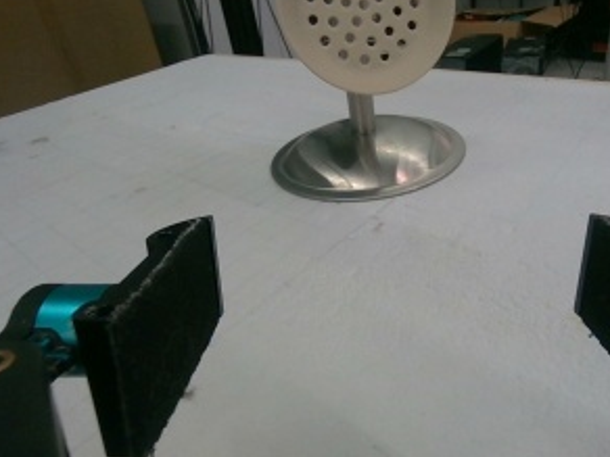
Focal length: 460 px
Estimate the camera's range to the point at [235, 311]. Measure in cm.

Approx. 22.1 cm.

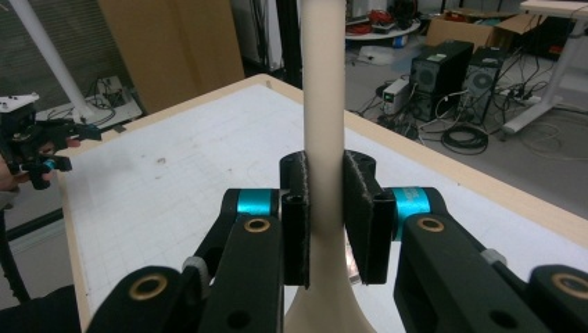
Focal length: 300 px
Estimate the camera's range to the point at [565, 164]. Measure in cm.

Approx. 138.5 cm.

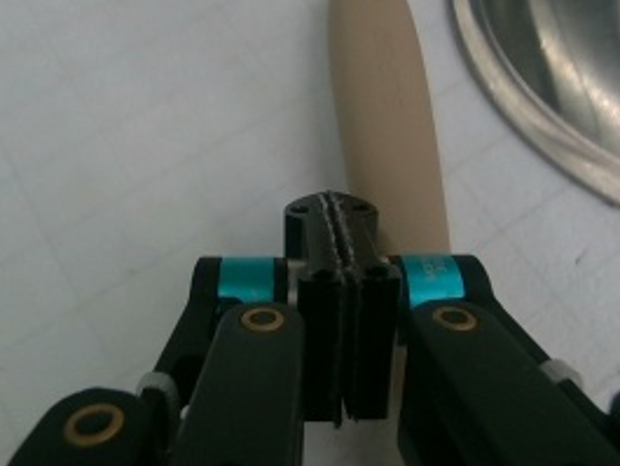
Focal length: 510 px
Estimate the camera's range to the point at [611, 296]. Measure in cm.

Approx. 12.6 cm.

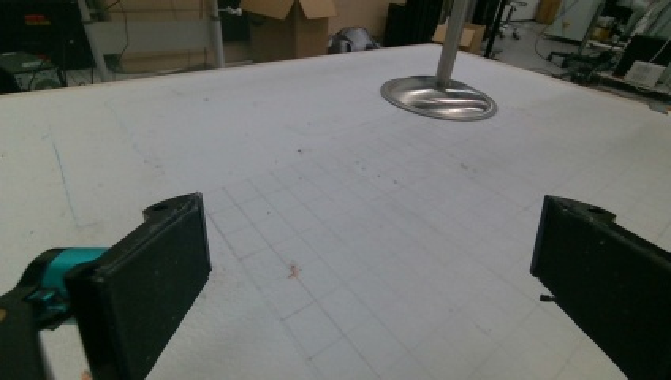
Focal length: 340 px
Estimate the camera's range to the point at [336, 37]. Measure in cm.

Approx. 255.2 cm.

